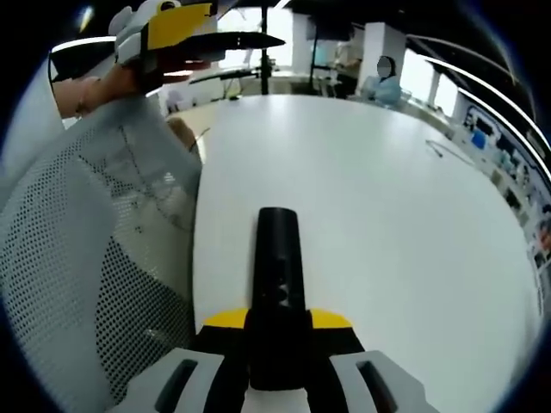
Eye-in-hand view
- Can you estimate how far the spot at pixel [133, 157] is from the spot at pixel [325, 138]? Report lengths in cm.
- 31.6cm
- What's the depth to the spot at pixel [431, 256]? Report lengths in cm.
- 15.4cm
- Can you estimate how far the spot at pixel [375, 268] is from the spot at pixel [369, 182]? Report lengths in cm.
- 13.6cm
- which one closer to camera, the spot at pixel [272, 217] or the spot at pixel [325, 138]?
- the spot at pixel [272, 217]
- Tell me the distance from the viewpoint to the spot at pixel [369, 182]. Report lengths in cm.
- 23.2cm
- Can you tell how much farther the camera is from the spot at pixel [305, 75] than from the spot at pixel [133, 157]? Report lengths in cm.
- 149.6cm
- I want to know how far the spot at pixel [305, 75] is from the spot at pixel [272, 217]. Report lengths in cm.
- 232.1cm
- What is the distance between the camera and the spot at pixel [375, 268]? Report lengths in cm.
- 14.9cm
